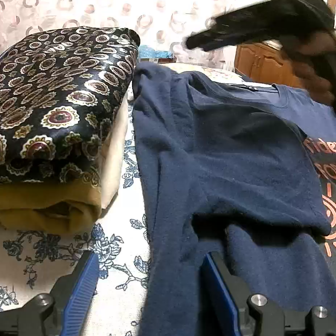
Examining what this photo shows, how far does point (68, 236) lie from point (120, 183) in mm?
56

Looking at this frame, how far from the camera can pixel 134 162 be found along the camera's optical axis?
182 mm

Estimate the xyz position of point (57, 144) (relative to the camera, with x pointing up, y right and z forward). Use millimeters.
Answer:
(11, -45, 82)

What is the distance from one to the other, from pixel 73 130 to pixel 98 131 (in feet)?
0.045

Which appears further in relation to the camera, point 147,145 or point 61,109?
point 147,145

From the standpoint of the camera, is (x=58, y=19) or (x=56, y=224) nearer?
(x=56, y=224)

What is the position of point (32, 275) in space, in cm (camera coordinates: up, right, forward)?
(-6.1, -7.9, 10.1)

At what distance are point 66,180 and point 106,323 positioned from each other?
7.5 centimetres

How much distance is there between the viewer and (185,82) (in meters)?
0.261

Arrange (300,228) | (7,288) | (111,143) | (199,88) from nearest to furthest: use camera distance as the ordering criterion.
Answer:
1. (7,288)
2. (300,228)
3. (111,143)
4. (199,88)

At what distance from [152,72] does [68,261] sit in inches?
8.77

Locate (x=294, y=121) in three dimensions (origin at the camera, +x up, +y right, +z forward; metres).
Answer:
(0.072, 0.182, 0.281)

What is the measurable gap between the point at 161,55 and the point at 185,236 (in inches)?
77.08

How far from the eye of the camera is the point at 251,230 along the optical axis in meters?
0.132

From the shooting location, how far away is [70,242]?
12.2 cm

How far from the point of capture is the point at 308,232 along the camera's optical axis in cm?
13.1

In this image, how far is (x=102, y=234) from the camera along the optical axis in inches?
5.09

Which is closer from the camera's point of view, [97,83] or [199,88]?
[97,83]

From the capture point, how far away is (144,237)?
0.428 ft

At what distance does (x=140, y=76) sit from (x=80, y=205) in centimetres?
19.5

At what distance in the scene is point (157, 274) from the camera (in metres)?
0.105

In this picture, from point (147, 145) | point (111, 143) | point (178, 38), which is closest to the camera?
point (111, 143)

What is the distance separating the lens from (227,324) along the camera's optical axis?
2.49 inches
